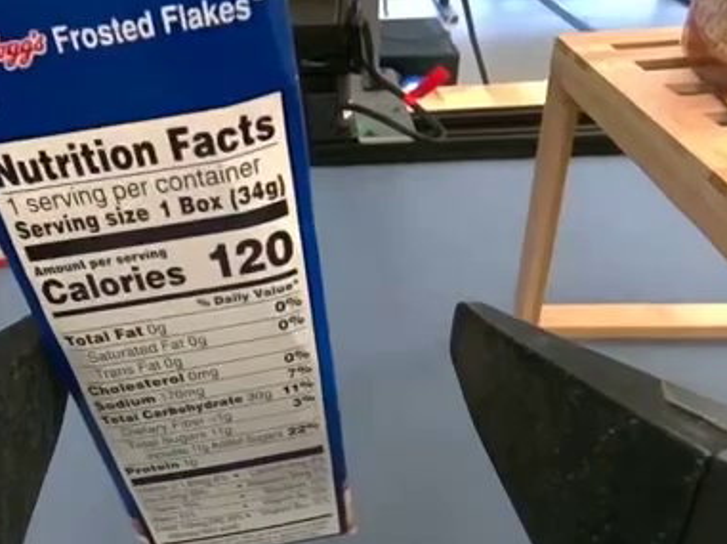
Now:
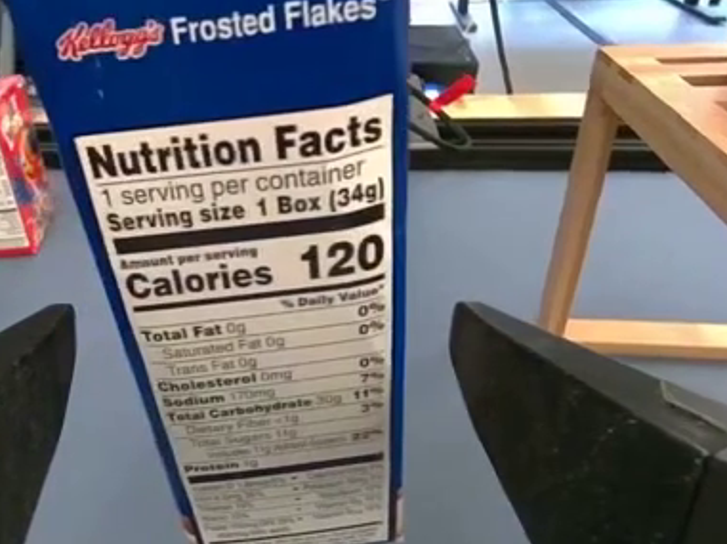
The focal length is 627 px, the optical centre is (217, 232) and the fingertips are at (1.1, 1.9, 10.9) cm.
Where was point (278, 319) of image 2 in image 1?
[196, 318]
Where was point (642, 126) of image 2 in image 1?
[597, 112]
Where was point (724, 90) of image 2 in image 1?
[675, 73]
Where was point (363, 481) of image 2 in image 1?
[306, 475]
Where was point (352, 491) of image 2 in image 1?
[296, 485]
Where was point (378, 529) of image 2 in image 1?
[329, 522]
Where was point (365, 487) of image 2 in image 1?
[309, 481]
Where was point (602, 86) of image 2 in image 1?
[560, 74]
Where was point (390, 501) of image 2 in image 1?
[336, 493]
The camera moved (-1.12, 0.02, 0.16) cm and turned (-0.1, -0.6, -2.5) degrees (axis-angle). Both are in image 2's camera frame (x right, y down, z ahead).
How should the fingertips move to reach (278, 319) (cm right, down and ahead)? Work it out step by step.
Same point in image 1: (196, 318)
Lens distortion: small
With the camera's turn undone = (196, 318) rotated by (0.1, 0.6, 2.5) degrees = (199, 316)
Disparity in x = 199 - 278 = -79 px
Pixels from centre = 199 - 217 = -18 px
Depth = (focal length * move right - pixels from centre * move ahead) / disparity = (627 * (-1.12) - (-18) * 0.16) / (-79) = (-702.24 - (-2.88)) / (-79) = -699.36 / (-79) = 8.9 cm
Right of the camera = (x - centre x) * depth / focal length = (278 - 217) * 8.9 / 627 = 0.9 cm
Down from the camera = (y - centre y) * depth / focal length = (319 - 232) * 8.9 / 627 = 1.2 cm
From the fingertips = (right, down, depth) - fingertips = (0.9, 1.2, 8.9) - (1.1, 1.9, 10.9) = (-0.2, -0.7, -2.0) cm
Between the fingers? maybe
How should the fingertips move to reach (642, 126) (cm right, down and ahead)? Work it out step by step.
Same point in image 1: (597, 112)
Lens distortion: small
With the camera's turn undone = (597, 112) rotated by (0.1, 0.6, 2.5) degrees = (611, 127)
Disparity in x = 611 - 642 = -31 px
Pixels from centre = 611 - 217 = 394 px
Depth = (focal length * move right - pixels from centre * move ahead) / disparity = (627 * (-1.12) - 394 * 0.16) / (-31) = (-702.24 - 63.04) / (-31) = -765.28 / (-31) = 24.7 cm
Right of the camera ≈ 17.0 cm
Down from the camera ≈ -4.2 cm
From the fingertips = (right, down, depth) - fingertips = (17.0, -4.2, 24.7) - (1.1, 1.9, 10.9) = (15.9, -6.1, 13.8) cm
Between the fingers? no
